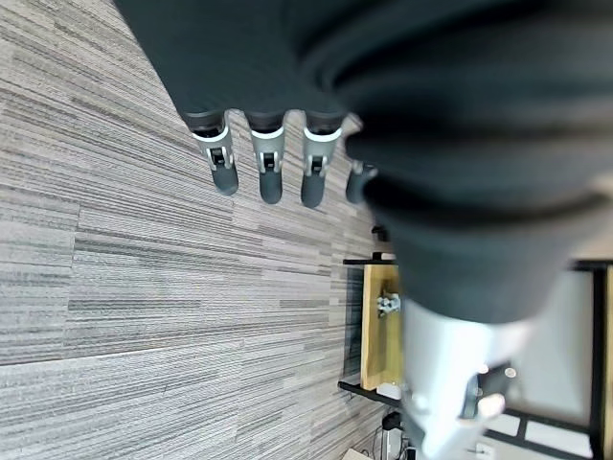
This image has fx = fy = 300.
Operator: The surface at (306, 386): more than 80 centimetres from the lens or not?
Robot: Yes
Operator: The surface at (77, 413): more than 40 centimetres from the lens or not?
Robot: Yes
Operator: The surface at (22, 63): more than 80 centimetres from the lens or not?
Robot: No
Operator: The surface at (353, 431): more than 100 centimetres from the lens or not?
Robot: Yes
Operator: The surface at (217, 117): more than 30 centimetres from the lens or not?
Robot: No
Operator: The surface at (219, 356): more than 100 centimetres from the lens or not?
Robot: No
